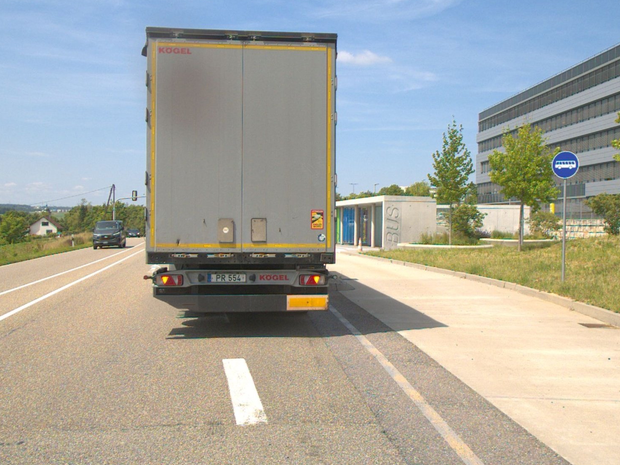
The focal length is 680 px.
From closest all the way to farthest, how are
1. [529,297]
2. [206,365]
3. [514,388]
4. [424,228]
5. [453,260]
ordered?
[514,388]
[206,365]
[529,297]
[453,260]
[424,228]

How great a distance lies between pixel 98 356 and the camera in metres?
7.96

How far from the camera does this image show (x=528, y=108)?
25935 mm

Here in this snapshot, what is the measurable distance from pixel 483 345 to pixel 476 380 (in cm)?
236

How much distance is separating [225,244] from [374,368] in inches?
106

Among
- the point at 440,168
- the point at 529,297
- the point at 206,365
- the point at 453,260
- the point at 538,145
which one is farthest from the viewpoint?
the point at 440,168

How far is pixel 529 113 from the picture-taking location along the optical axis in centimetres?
2599

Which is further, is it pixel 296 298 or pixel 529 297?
pixel 529 297

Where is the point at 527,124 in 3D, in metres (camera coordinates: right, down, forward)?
(8.50, -4.00, 26.53)

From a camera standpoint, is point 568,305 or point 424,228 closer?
point 568,305

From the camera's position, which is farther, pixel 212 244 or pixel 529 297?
pixel 529 297

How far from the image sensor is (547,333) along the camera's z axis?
9.93 metres

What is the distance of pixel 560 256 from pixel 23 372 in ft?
55.1

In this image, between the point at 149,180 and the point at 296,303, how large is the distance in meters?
2.47

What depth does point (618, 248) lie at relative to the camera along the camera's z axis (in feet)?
71.4

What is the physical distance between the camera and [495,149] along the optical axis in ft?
87.3

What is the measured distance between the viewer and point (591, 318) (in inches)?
460

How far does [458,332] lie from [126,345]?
15.2ft

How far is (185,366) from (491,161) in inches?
814

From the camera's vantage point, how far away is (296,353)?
8166 mm

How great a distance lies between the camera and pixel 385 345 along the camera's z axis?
8581 mm

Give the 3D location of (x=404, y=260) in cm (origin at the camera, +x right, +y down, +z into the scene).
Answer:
(381, 108, 2738)

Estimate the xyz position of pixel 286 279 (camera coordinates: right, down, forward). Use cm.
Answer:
(-32, 60, 919)
